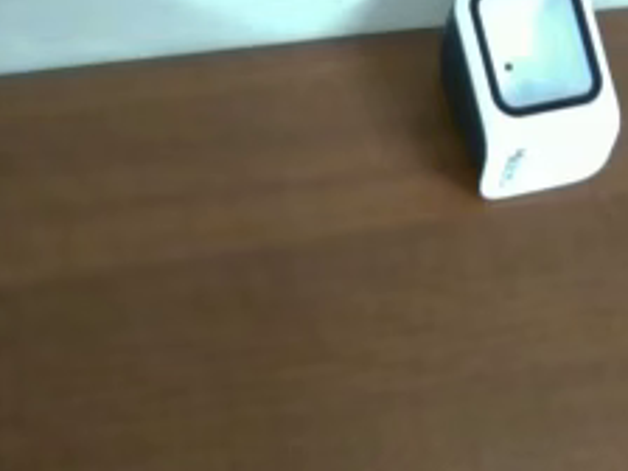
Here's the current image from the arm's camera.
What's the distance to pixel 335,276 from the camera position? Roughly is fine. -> Pixel 335,276 sits about 561 mm away.
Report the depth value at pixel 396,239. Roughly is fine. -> It's about 574 mm away.
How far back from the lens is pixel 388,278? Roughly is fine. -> Looks like 562 mm.
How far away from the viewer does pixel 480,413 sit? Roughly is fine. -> 530 mm from the camera.
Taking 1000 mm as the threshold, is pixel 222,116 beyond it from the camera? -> no
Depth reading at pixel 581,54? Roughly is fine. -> That's 552 mm.
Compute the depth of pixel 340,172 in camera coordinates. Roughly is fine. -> Maybe 593 mm.
